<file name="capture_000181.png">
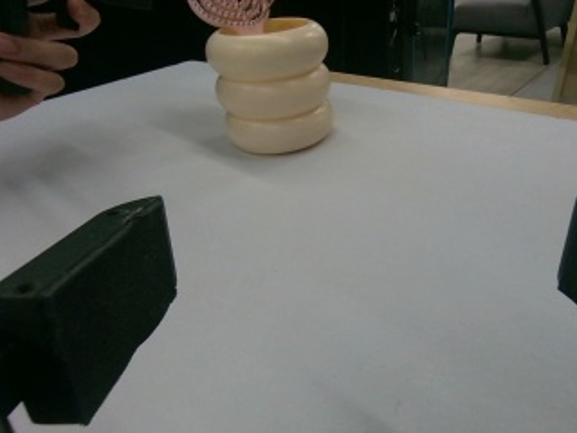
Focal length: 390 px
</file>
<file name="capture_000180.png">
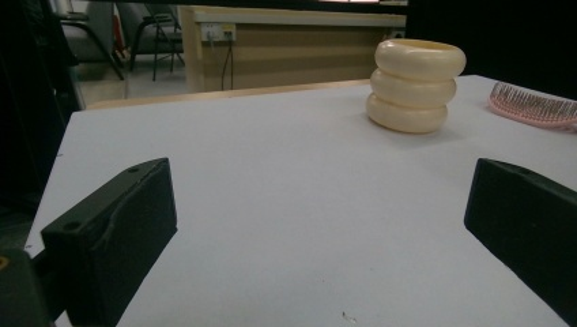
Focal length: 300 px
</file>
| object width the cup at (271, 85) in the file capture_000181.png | 9.7 cm. |
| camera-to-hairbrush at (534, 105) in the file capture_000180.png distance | 44.4 cm. |
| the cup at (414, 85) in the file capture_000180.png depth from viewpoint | 33.7 cm. |
